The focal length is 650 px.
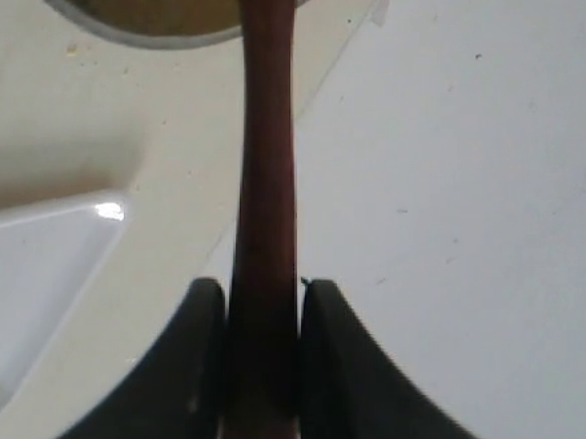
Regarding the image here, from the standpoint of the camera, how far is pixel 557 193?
13.40 inches

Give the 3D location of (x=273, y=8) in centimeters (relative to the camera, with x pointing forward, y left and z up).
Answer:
(10.2, 0.3, 3.4)

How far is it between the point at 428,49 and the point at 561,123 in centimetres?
7.9

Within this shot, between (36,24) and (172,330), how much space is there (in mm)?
142

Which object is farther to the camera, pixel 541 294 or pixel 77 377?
pixel 77 377

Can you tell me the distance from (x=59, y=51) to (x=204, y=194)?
191 millimetres

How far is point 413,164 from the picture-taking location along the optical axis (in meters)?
0.38

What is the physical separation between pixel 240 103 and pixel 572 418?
24.1cm

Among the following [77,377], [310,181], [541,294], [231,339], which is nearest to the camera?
[231,339]

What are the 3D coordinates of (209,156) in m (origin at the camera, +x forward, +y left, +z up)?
(0.364, 0.047, 0.035)

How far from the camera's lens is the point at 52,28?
20.5 centimetres

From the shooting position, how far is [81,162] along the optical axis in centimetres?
27.6

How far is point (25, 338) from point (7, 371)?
30 millimetres

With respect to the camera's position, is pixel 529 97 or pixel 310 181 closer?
pixel 529 97

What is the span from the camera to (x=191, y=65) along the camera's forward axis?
11.01 inches

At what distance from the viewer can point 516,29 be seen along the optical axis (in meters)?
0.33

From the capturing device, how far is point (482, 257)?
37.2 cm

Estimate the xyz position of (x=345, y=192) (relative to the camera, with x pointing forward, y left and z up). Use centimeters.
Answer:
(41.4, -3.3, 1.7)

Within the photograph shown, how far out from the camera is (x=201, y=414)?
0.08 meters

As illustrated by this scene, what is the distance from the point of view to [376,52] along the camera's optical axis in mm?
377

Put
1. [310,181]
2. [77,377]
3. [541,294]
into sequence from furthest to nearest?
[77,377] > [310,181] > [541,294]

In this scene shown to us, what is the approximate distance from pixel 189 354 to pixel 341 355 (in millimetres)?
21
